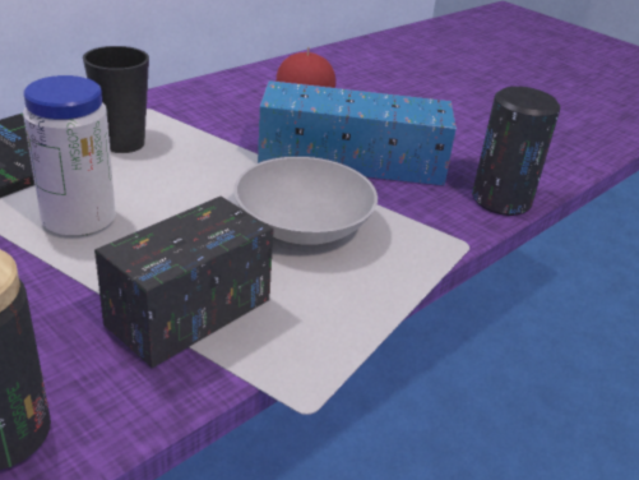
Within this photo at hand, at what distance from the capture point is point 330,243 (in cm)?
69.0

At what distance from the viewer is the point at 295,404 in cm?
52.1

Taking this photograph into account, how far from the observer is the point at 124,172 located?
76.5cm

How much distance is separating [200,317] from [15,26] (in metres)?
0.623

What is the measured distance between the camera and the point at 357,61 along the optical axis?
42.97 inches

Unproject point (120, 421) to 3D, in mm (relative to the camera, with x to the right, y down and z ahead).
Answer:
(-136, 125, 497)

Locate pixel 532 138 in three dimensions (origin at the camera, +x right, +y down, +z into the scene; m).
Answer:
(0.210, -0.100, 0.704)

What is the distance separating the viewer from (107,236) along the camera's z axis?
0.669 m

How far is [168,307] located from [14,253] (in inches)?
8.03

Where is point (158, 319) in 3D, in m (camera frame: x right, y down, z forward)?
(-0.115, 0.057, 0.518)

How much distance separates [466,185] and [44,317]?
1.523 ft

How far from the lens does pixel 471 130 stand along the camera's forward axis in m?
0.925

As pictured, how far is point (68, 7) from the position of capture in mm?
1003

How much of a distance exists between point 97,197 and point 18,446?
259 mm

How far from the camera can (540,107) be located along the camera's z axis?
696 mm

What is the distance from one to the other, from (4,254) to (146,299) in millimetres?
108

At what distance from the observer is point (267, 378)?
53.9 cm
